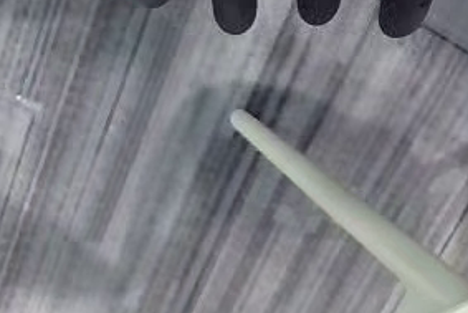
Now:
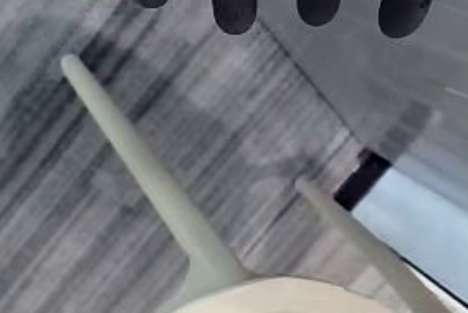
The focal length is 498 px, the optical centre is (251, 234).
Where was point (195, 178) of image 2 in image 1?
[370, 191]
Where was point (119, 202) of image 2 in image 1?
[302, 232]
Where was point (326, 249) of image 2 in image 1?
out of view
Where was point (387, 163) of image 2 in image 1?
out of view
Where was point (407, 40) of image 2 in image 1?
out of view
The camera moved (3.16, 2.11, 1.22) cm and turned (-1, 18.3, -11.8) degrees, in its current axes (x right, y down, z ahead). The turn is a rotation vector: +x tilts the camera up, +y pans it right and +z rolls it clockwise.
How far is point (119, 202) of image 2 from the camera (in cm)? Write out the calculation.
In image 1: (302, 232)
Lens distortion: small
With the camera's turn undone = (302, 232) rotated by (1, -18.3, 11.8) degrees = (142, 217)
Shift in x = 142 - 119 = 23 px
Pixels from centre = 142 - 251 = -109 px
Depth = (focal length × move right - pixels from centre × move ahead) / shift = (498 × 3.16 - (-109) × 1.22) / 23 = (1573.68 - (-132.98)) / 23 = 1706.66 / 23 = 74.2 cm
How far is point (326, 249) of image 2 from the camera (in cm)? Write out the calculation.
In image 1: out of view, so can't triangulate
Depth ≈ 98.1 cm
